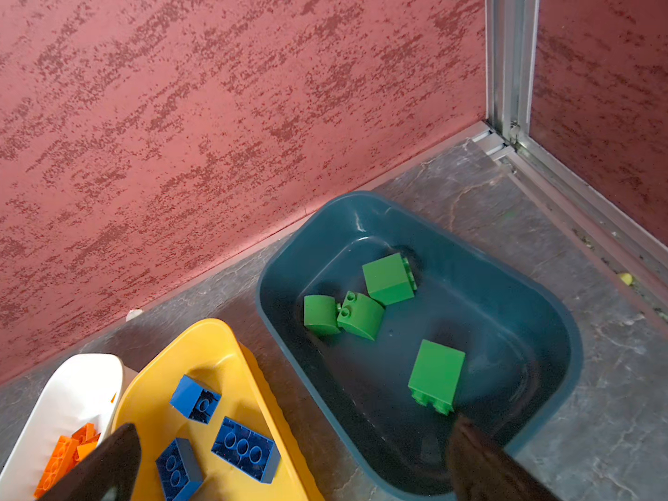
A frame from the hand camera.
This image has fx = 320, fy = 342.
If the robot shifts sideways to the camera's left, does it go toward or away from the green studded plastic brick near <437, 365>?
away from
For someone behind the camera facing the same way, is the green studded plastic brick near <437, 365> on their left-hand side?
no
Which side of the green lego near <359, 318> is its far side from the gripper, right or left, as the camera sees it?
right
